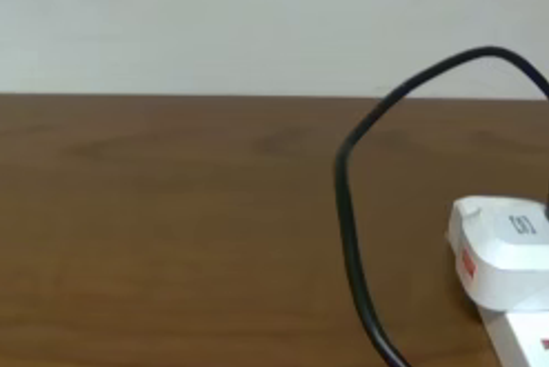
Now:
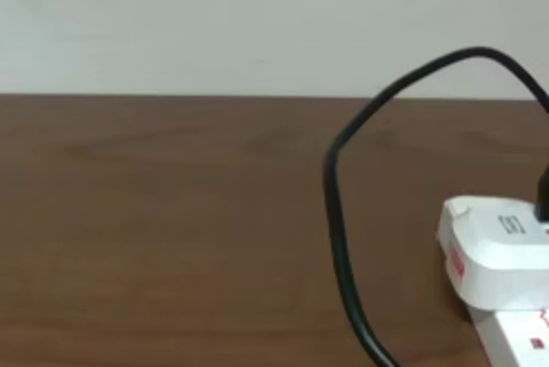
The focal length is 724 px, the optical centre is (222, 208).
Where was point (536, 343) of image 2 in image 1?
[547, 344]
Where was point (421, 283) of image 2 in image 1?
[431, 283]
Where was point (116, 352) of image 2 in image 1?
[126, 351]
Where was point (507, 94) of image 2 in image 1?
[518, 94]
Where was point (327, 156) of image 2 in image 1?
[339, 156]
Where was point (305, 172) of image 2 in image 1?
[314, 172]
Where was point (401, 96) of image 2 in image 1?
[412, 96]
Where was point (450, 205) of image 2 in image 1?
[460, 205]
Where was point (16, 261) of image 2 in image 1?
[26, 260]
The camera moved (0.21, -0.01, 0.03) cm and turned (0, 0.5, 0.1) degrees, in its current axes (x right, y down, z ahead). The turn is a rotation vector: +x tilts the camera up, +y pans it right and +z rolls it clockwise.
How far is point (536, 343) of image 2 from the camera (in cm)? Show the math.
In image 1: (547, 344)
Lens distortion: small
With the camera's turn undone = (547, 344) rotated by (0, -0.5, -0.1) degrees = (540, 343)
Disparity in x = 540 - 536 = 4 px, too small to triangulate
Depth ≈ 32.2 cm
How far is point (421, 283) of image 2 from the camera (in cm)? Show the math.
In image 1: (431, 283)
Lens distortion: small
With the camera's turn undone = (431, 283) rotated by (0, -0.5, -0.1) degrees = (424, 282)
Disparity in x = 424 - 421 = 3 px, too small to triangulate
Depth ≈ 39.7 cm
